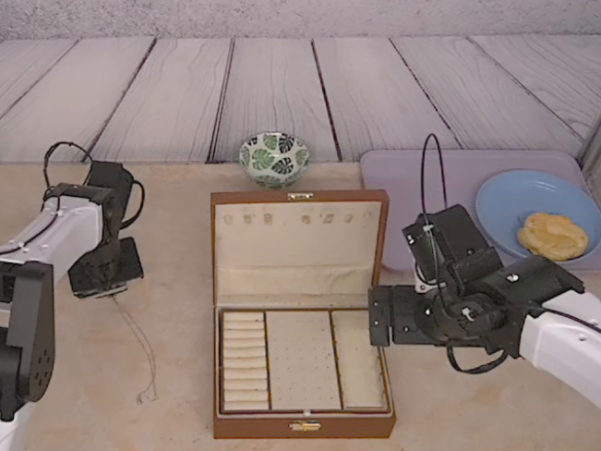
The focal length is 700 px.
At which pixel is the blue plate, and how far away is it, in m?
(502, 207), 1.131 m
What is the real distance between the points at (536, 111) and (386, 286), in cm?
59.9
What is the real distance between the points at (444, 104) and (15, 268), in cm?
81.5
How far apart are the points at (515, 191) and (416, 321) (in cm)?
53.4
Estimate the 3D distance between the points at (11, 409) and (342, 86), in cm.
75.9
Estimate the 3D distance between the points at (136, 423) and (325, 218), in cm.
37.2
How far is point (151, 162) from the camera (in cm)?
127.3
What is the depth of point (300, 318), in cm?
96.1
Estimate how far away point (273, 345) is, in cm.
93.3
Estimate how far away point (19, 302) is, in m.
0.612
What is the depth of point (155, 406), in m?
0.947
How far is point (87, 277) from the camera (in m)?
0.972
